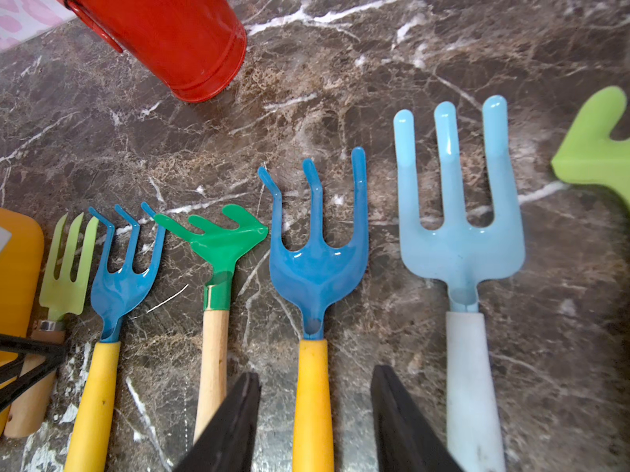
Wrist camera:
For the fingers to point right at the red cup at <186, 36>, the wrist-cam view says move up.
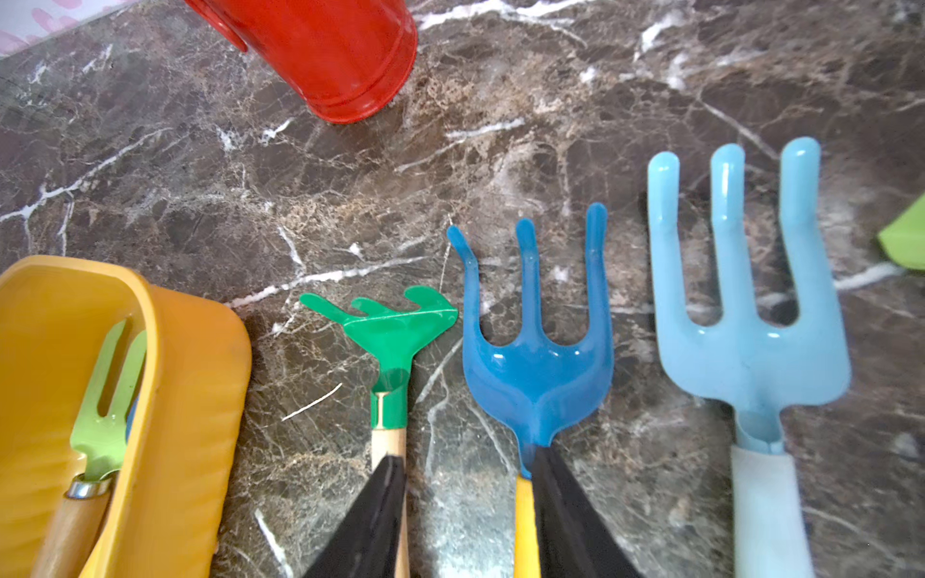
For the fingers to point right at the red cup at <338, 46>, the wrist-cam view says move up.
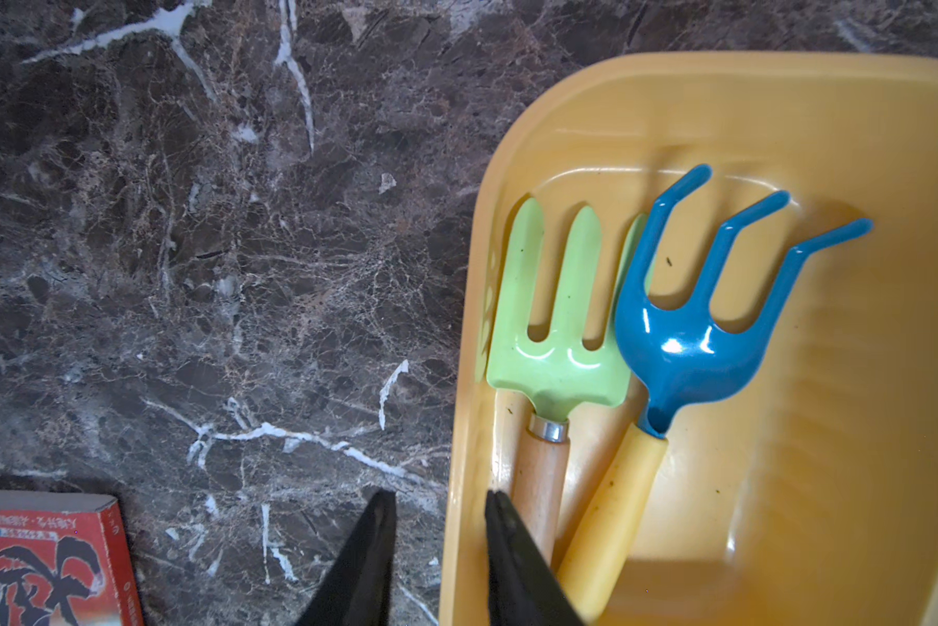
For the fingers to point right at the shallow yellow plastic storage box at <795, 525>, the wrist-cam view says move down.
